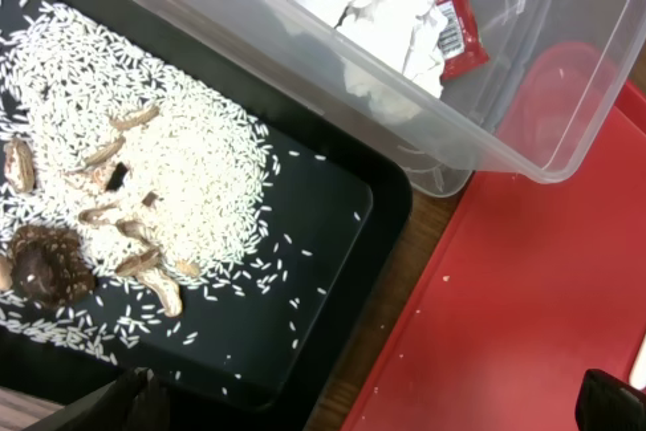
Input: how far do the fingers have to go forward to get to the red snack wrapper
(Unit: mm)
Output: 242
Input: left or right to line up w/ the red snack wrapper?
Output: right
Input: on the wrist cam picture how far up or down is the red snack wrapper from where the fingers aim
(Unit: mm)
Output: 58 up
